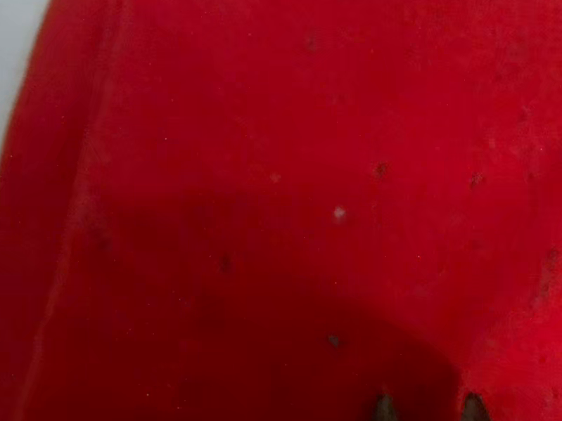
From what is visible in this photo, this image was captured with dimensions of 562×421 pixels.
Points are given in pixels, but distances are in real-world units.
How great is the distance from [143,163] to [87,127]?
11 millimetres

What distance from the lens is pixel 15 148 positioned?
0.101 metres

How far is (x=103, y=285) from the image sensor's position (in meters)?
0.098

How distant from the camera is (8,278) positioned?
0.100 metres

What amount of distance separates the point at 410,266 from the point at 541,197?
0.102 ft

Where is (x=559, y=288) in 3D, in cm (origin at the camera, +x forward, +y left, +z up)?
(8.9, -5.7, -1.6)

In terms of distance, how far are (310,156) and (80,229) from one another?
0.135 ft

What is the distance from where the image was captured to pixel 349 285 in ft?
0.313

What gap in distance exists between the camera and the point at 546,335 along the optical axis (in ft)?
0.301

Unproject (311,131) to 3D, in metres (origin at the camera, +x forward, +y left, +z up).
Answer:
(0.097, -0.006, 0.015)

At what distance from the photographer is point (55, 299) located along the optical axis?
0.099 m

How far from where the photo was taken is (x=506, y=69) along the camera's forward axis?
0.092 meters

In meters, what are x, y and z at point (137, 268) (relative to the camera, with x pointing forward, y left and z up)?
(0.098, 0.024, -0.009)

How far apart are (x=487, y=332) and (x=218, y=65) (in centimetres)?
7.3

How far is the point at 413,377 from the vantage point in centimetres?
9.4

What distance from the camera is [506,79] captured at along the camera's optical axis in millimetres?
92

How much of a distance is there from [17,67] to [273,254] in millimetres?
56

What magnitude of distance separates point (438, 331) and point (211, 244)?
4.6 centimetres
